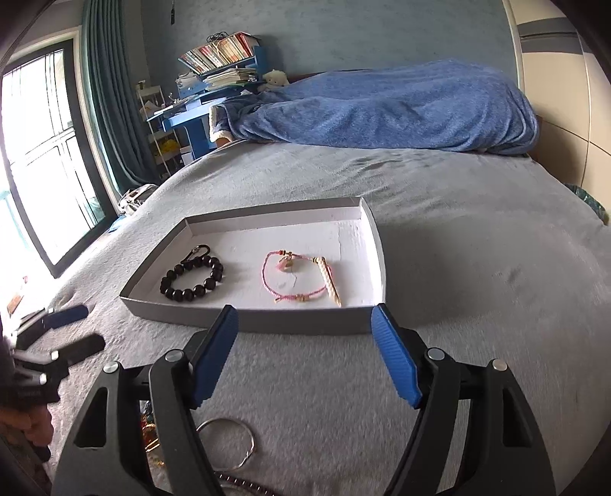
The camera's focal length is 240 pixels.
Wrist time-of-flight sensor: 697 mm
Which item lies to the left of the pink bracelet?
A bracelet of dark, round beads lies to the left of the pink one.

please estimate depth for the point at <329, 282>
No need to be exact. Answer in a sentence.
It's 235 millimeters away.

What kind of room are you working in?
I'm working in what looks like a bedroom, with a curtain beside a bright window.

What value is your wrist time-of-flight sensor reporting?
My wrist time-of-flight sensor is reporting 697 mm.

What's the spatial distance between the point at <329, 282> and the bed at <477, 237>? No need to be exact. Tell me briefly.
Looks like 227 millimeters.

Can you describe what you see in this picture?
Two blue-tipped black gripper fingers reach toward a shallow open box holding a dark beaded bracelet and a pink one on a grey-covered bed, with a rumpled blue blanket, a blue shelf of books and a window behind.

